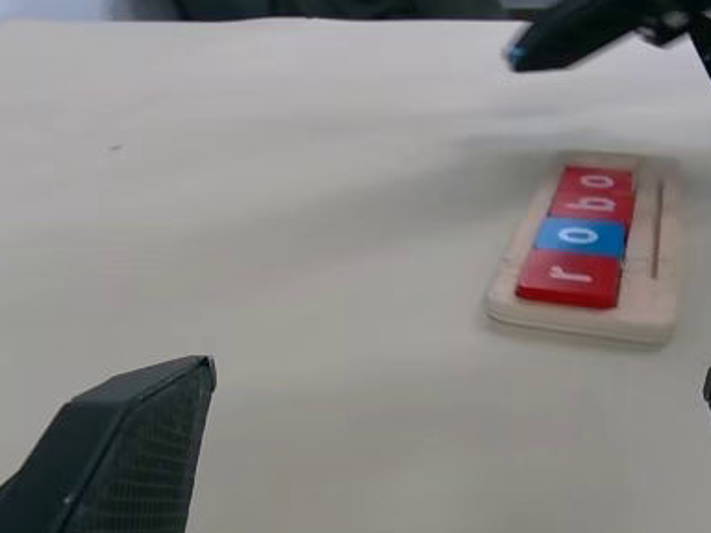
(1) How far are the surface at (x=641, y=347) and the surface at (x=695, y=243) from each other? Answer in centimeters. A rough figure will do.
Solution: About 8 centimeters, straight-line.
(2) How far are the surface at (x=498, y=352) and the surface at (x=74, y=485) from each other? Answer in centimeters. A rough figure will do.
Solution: About 17 centimeters, straight-line.
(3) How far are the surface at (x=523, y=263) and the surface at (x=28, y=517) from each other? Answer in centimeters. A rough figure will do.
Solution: About 22 centimeters, straight-line.
